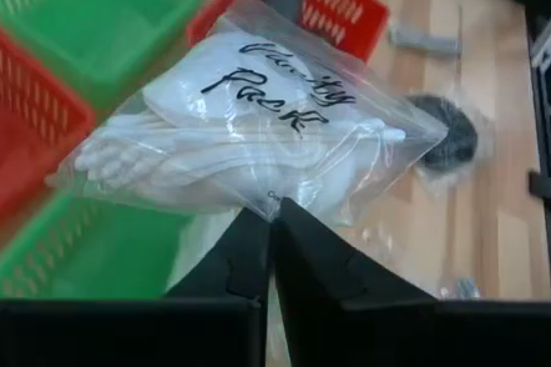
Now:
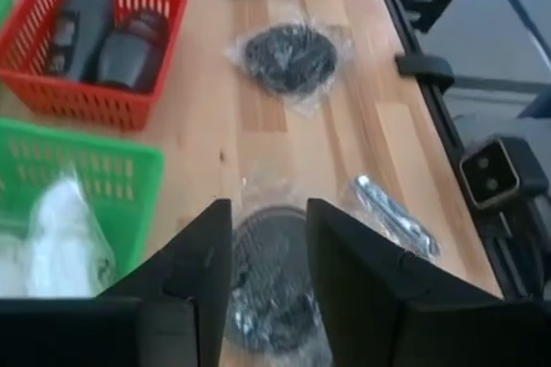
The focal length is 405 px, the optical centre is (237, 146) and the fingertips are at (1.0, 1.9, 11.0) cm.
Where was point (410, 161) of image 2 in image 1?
[516, 282]
